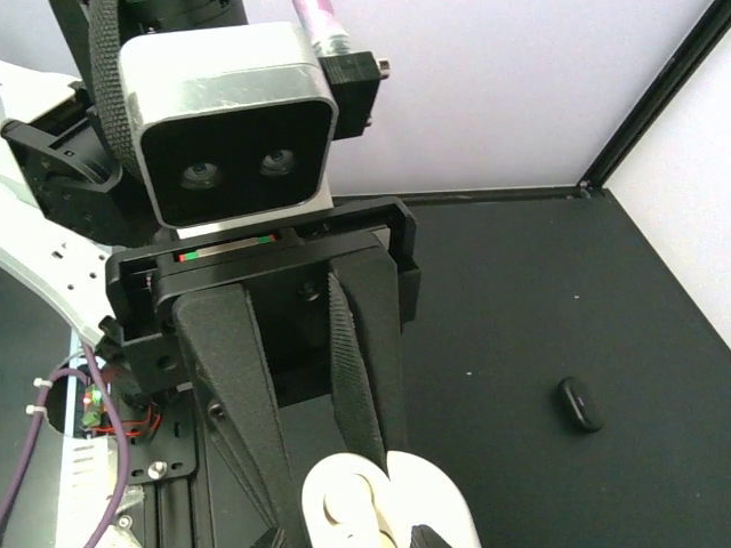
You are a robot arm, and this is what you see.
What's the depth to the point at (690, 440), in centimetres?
60.8 cm
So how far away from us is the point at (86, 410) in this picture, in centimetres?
46.3 cm
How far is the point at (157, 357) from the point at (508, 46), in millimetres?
660 mm
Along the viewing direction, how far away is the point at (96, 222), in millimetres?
240 mm
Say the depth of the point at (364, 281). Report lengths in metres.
0.144 m
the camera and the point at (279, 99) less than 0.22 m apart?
Yes
